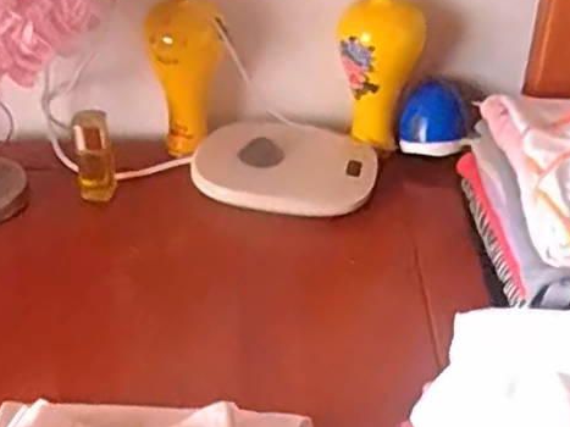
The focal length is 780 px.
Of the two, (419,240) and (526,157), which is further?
(419,240)

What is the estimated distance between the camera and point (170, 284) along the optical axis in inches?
35.01

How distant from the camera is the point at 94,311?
33.52 inches

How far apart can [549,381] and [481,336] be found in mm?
60

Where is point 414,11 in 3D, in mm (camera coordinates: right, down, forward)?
(146, -232, 936)

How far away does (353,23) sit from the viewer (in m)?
0.930

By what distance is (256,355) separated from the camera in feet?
2.728

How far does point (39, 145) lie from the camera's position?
1.040m

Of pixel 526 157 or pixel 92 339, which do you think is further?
pixel 92 339

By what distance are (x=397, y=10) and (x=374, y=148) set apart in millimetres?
166

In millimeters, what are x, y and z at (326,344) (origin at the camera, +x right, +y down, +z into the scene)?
(43, 140, 836)

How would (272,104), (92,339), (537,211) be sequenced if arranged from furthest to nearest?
1. (272,104)
2. (92,339)
3. (537,211)

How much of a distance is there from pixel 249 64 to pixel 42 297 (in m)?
0.412

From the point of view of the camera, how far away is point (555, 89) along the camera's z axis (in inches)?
37.05

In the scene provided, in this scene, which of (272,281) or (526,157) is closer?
(526,157)

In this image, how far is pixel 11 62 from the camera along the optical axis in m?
0.697

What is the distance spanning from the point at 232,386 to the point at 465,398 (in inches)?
11.93

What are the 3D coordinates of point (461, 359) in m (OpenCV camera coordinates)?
(0.130, 0.109, 0.596)

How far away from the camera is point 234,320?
862mm

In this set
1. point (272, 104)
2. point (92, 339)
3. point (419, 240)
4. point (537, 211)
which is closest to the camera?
point (537, 211)

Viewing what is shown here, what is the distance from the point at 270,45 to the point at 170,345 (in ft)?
1.383

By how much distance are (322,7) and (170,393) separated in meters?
0.518

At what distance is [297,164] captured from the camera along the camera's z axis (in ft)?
3.194
